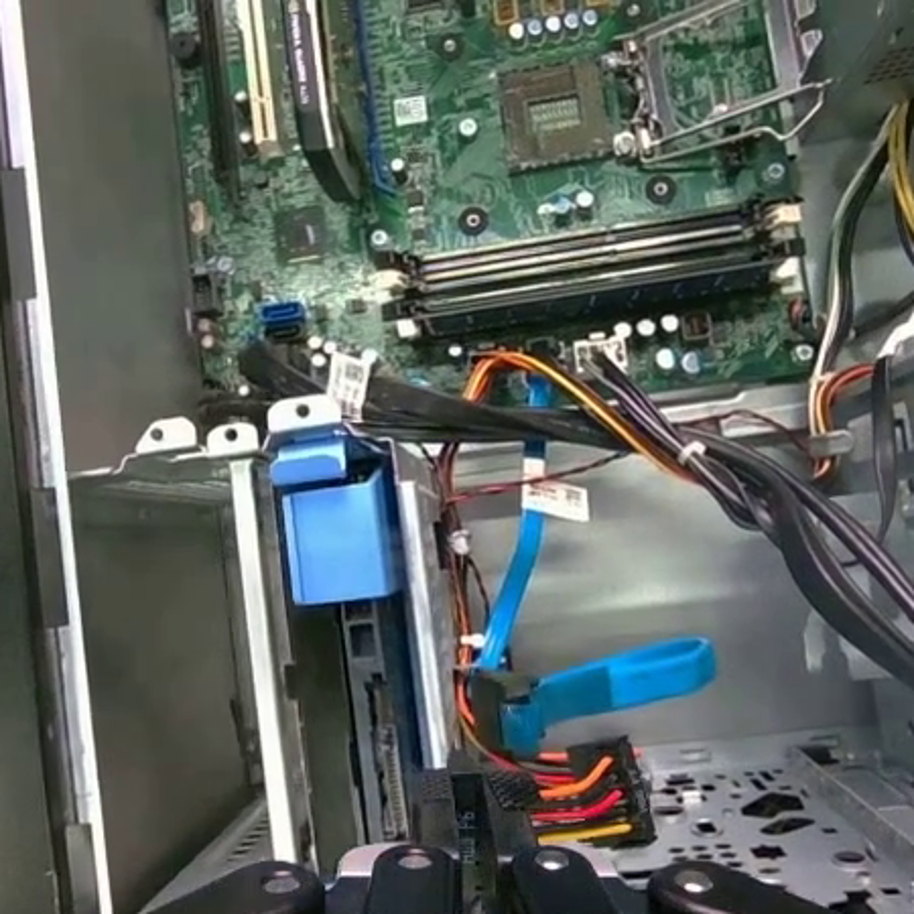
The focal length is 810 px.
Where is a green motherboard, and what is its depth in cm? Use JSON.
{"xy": [492, 208], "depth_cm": 32.8}
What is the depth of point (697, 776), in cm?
31.3
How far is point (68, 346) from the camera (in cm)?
21.4
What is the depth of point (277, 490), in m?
0.191
